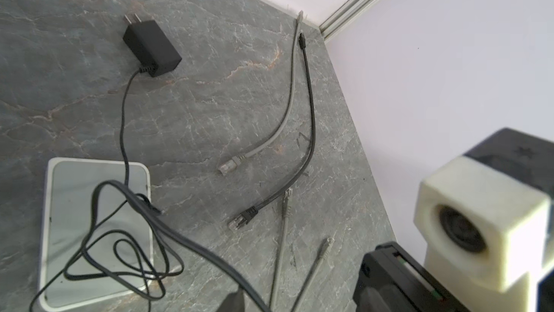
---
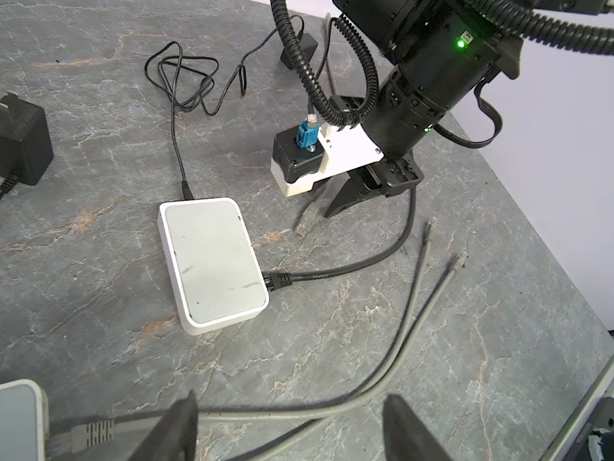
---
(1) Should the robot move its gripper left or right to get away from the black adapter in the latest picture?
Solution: right
